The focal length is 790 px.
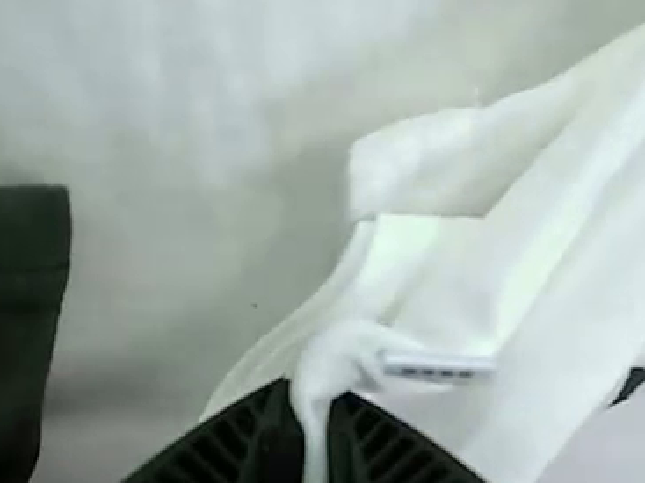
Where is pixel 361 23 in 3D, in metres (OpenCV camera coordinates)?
(0.006, -0.032, 0.118)

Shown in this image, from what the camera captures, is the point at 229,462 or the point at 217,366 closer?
the point at 229,462

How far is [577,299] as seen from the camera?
145 mm

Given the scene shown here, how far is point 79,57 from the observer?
0.113 metres

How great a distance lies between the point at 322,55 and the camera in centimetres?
12.0

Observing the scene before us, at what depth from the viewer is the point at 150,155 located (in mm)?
123

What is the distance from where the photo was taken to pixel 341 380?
0.134 metres

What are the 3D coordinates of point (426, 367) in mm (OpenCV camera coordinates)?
(18, 22, 138)

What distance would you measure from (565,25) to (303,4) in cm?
4.1

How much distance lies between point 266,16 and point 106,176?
3.4 centimetres

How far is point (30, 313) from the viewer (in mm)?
121

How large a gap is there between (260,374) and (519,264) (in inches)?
2.03

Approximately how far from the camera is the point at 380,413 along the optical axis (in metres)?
0.122

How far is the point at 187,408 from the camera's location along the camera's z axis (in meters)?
0.155

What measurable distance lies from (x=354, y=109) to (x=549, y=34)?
3.2 cm

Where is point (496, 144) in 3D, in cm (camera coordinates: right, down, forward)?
(2.8, -1.6, 13.0)

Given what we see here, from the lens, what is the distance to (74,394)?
0.483 ft

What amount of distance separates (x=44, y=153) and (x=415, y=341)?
0.221 feet

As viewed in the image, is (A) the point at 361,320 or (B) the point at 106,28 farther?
(A) the point at 361,320

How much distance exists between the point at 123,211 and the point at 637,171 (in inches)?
3.38

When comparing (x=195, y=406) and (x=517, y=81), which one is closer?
(x=517, y=81)
